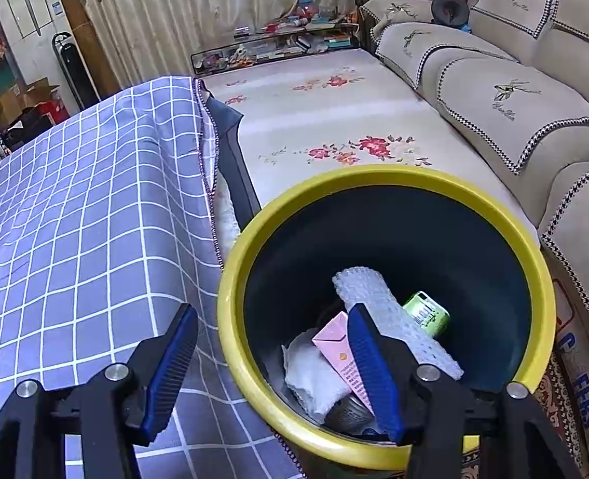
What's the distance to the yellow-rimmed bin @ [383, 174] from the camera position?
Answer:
0.265 m.
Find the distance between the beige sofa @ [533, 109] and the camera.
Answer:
0.678 m.
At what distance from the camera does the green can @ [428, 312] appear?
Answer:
0.295 m.
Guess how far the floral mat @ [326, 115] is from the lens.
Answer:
1.340 m.
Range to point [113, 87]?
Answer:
2.190 m.
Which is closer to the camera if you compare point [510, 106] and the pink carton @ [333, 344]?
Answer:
The pink carton @ [333, 344].
